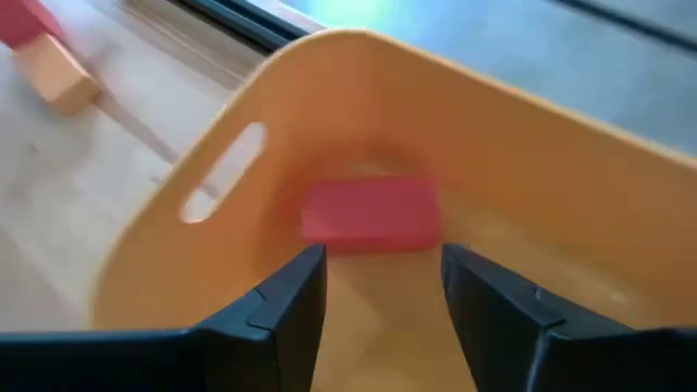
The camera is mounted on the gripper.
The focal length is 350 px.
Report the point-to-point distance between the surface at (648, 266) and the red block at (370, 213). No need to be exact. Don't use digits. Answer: Eleven centimetres.
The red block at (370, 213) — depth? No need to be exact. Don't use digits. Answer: Sixteen centimetres.
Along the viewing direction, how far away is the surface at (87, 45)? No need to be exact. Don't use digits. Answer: Twenty-five centimetres.
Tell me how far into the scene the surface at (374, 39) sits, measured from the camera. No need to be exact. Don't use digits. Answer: Thirteen centimetres.
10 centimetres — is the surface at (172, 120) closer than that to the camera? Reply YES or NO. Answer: NO.
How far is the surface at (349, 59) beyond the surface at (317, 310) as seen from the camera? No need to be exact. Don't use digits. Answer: Five centimetres.
